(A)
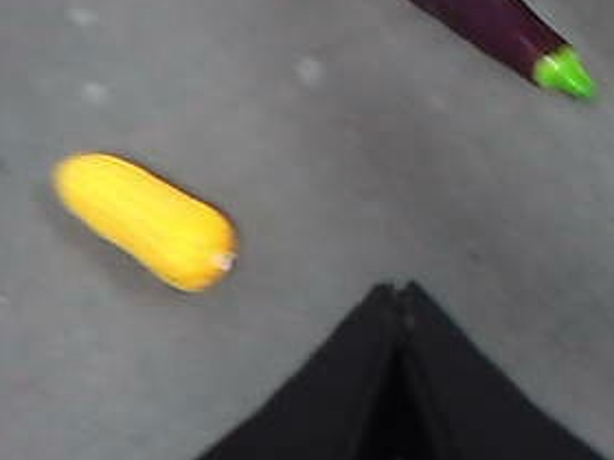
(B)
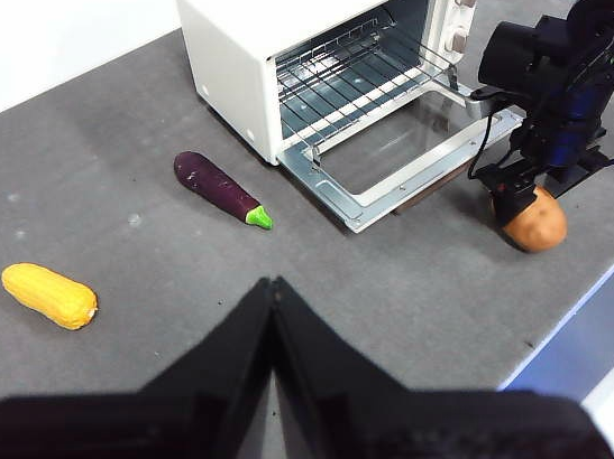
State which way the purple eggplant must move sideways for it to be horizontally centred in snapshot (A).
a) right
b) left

b)

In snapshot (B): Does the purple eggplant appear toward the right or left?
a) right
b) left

b)

